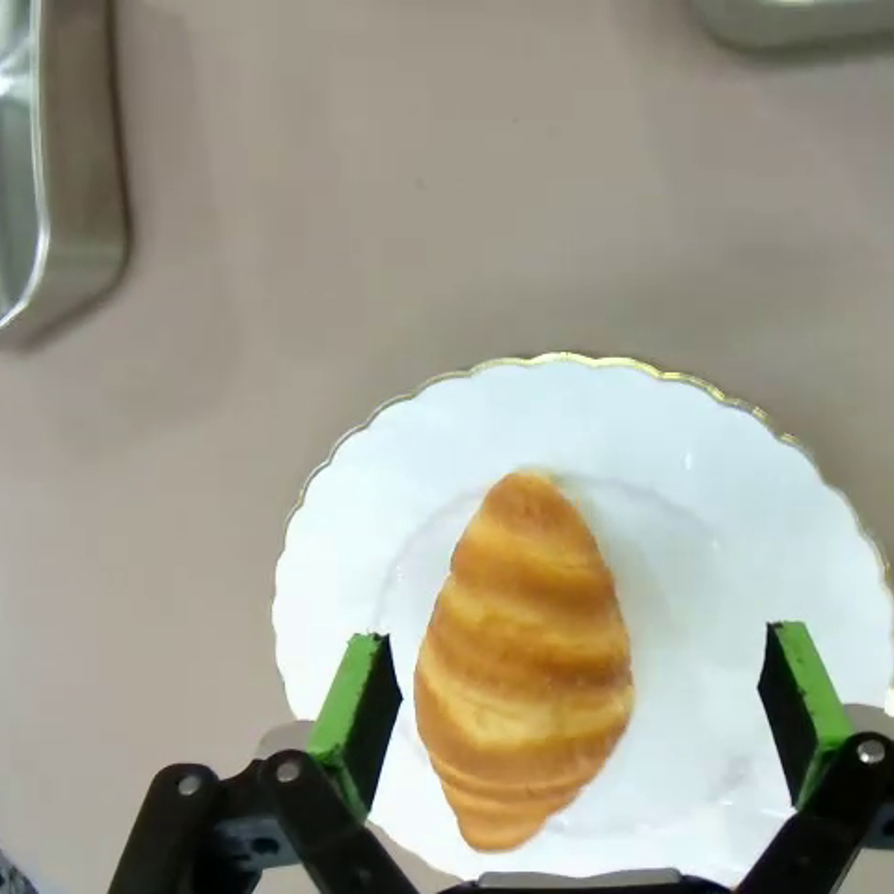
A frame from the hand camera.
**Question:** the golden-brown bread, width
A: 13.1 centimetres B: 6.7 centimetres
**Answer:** B

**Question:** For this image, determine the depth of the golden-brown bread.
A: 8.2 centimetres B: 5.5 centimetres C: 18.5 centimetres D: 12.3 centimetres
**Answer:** C

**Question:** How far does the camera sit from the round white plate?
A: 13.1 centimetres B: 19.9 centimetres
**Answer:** B

